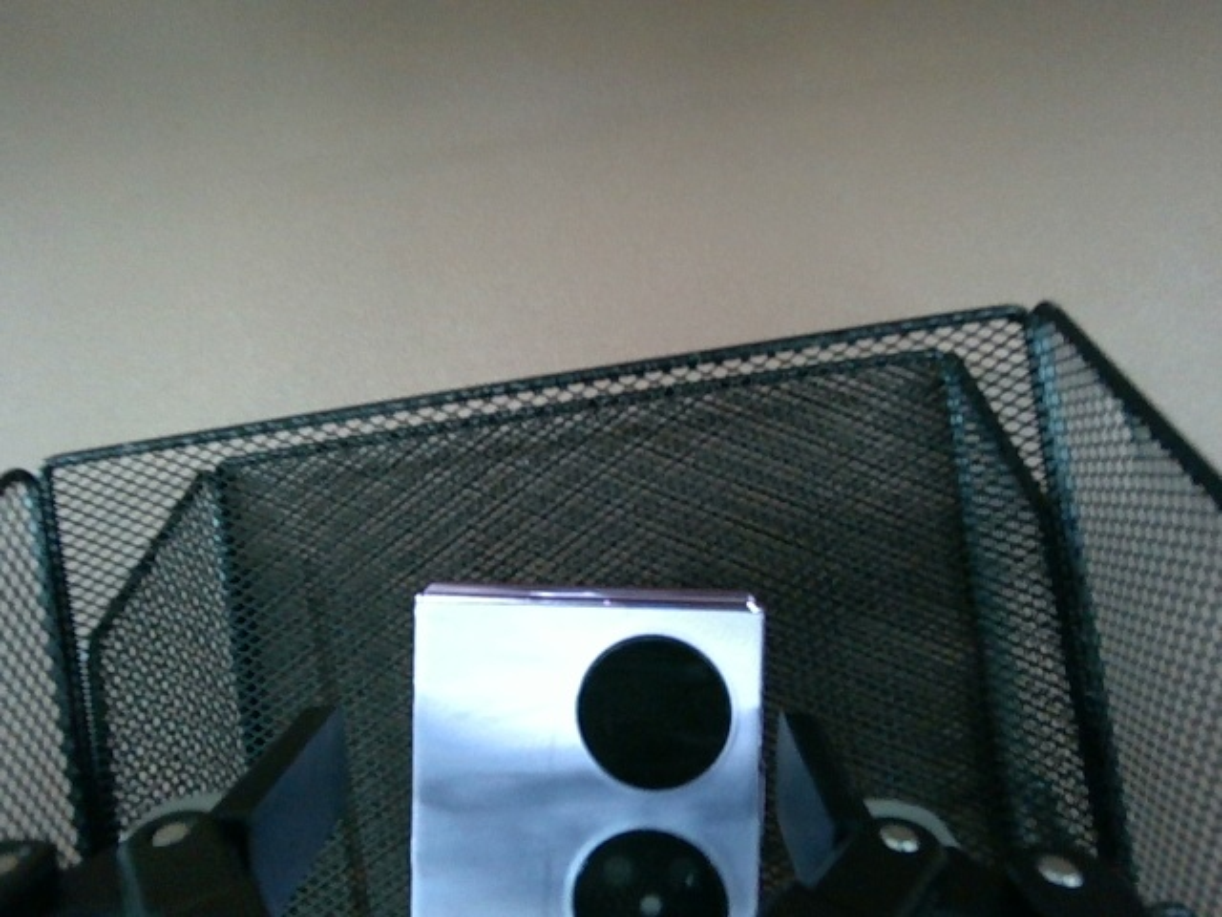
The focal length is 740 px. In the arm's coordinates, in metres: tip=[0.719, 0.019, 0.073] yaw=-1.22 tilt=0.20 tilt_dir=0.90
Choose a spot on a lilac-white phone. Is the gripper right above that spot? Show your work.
Lilac-white phone: at (583, 767)
Spot straight below the gripper: (567, 730)
Gap right in the image ≈ 0.005 m
Gap up in the image ≈ -0.003 m
Image right, in the arm's axes = (cos(yaw), sin(yaw)) = (cos(-1.22), sin(-1.22)) = (0.344, -0.939)
Image up, in the arm's axes = (-sin(yaw), cos(yaw)) = (0.939, 0.344)
Move = gap right · image right + gap up · image up = 0.005 · (0.344, -0.939) + (-0.003) · (0.939, 0.344) = (-0.001, -0.006) m
Goal = tip + move = (0.719, 0.019) + (-0.001, -0.006) = (0.718, 0.013) m
Distance to move = √((-0.001)² + (-0.006)²) = 0.006 m
Lined up (within 0.02 m)? 0.006 < 0.02, so yes
